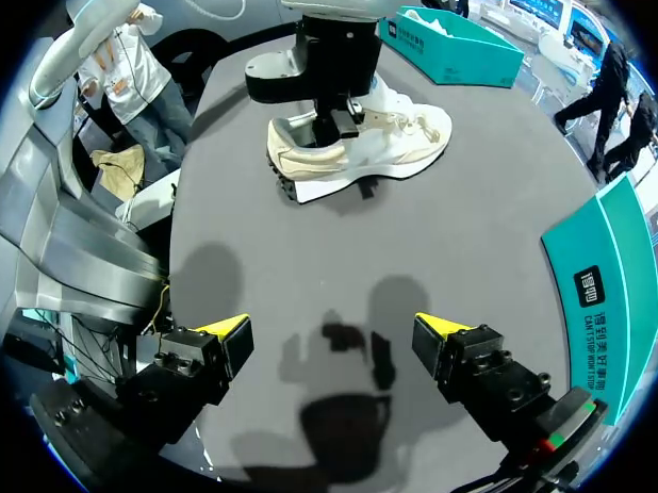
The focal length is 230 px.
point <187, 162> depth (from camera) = 404 millimeters.
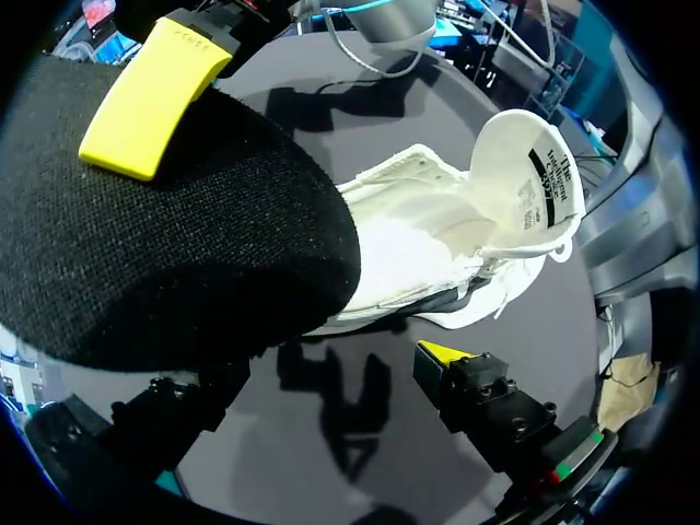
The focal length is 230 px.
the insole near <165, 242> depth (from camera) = 38 millimeters.
